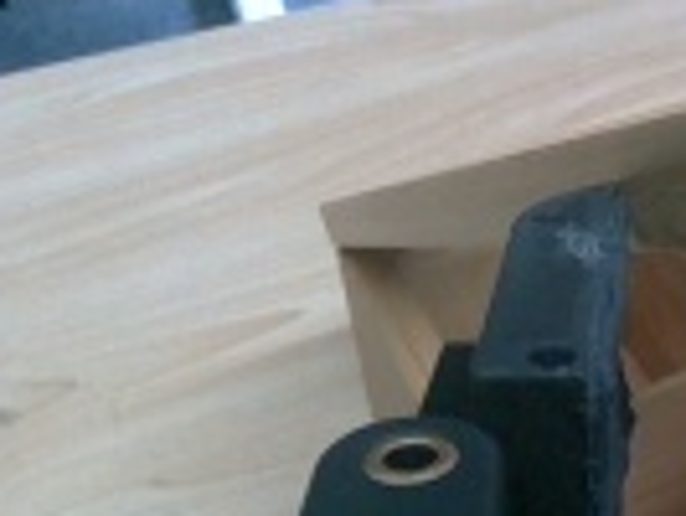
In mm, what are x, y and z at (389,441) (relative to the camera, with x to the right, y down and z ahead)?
(3, 12, 75)

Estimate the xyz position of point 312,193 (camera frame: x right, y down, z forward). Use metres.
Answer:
(-0.009, -0.024, 0.437)

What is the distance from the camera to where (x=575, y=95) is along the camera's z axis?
0.461 meters

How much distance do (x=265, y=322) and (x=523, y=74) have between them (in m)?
0.167

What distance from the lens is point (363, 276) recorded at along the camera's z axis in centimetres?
28.9

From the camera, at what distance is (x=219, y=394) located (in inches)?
14.45

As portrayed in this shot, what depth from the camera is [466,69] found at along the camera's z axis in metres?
0.485

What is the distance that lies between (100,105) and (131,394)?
0.552 feet

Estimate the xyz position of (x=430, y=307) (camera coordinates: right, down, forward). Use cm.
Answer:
(2.3, 1.3, 29.4)

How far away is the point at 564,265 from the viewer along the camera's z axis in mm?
89

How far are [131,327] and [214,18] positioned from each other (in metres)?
1.430

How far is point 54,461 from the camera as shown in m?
0.359

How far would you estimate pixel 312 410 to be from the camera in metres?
0.355

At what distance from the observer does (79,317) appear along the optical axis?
15.92 inches

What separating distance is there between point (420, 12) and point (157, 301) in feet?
0.663

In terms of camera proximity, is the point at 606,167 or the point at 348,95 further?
the point at 348,95

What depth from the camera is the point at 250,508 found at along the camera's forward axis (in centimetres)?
33.2
